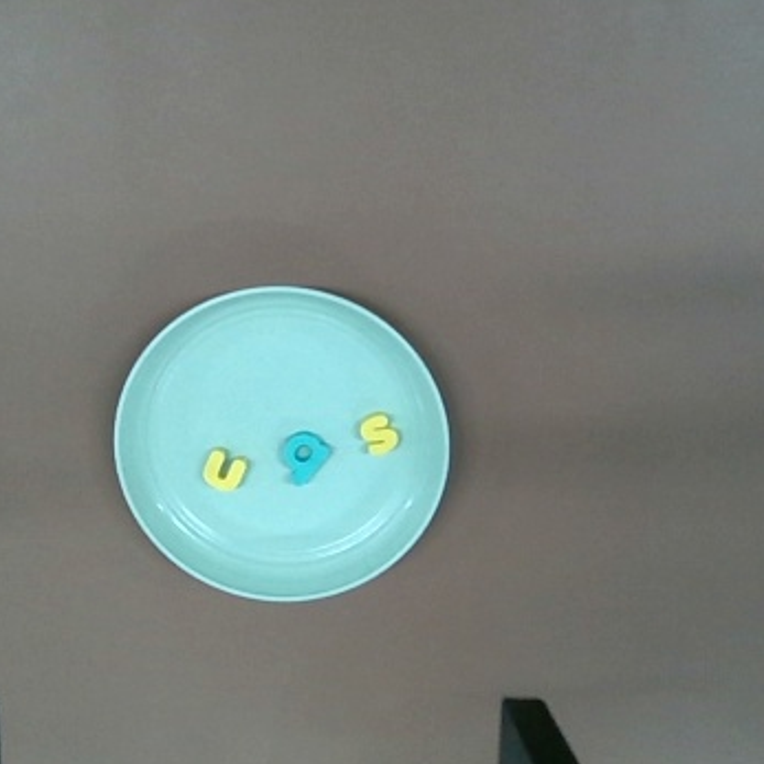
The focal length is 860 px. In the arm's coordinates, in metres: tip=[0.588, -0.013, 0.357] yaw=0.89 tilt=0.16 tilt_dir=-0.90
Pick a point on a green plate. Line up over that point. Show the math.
Green plate: pixel (267, 538)
Spot straight below the gripper: (310, 343)
Error right in the picture ≈ -0.029 m
Error up in the picture ≈ -0.128 m
Picture right, in the arm's axes = (cos(yaw), sin(yaw)) = (cos(0.89), sin(0.89)) = (0.629, 0.777)
Picture up, in the arm's axes = (-sin(yaw), cos(yaw)) = (-0.777, 0.629)
Move = error right × picture right + error up × picture up = -0.029 × (0.629, 0.777) + (-0.128) × (-0.777, 0.629) = (0.081, -0.103) m
New position = tip + move = (0.588, -0.013) + (0.081, -0.103) = (0.669, -0.116) m
Length of the move = √(0.081² + (-0.103)²) = 0.131 m
Already lined up (within 0.02 m)? 0.131 ≥ 0.02, so no
